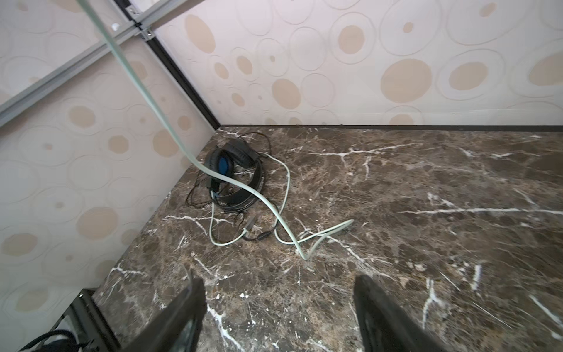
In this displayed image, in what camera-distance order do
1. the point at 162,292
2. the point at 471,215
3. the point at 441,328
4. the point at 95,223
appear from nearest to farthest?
the point at 441,328, the point at 471,215, the point at 162,292, the point at 95,223

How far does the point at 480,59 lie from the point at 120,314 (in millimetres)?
982

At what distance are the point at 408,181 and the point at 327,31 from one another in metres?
0.36

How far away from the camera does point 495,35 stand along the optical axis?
0.34 meters

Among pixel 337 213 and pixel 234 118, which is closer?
pixel 337 213

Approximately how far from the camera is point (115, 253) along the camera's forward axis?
697 millimetres

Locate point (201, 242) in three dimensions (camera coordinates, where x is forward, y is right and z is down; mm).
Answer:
(552, -222, 179)

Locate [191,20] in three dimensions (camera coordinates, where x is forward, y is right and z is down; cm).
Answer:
(58.6, -26.7, -42.7)

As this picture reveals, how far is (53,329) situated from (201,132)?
75.7 centimetres

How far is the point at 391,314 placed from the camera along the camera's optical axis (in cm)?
6.9

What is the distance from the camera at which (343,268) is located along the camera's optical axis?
0.38 m

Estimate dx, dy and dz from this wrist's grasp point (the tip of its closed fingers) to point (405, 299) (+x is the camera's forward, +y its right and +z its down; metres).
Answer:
(0.222, 0.200, 0.137)

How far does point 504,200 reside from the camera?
33.9 centimetres

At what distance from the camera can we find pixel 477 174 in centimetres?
37.9

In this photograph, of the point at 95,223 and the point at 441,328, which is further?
the point at 95,223

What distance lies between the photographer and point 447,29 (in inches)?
14.31

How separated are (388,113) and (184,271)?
67.5cm

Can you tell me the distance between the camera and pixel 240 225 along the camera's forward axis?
20.98 inches

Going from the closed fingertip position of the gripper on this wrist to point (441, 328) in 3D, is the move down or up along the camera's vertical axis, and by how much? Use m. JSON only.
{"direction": "down", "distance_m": 0.157}

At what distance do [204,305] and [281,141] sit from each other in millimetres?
596

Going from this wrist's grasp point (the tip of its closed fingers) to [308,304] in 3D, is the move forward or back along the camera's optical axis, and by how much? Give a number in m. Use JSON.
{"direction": "forward", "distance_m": 0.270}

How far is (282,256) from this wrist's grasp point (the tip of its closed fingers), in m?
0.36

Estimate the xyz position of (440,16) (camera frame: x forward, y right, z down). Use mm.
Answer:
(353, 286, -264)

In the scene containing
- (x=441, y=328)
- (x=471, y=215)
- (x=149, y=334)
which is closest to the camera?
(x=149, y=334)

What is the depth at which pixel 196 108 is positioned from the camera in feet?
2.90

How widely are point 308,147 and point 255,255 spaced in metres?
0.33

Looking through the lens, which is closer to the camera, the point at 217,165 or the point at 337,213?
the point at 337,213
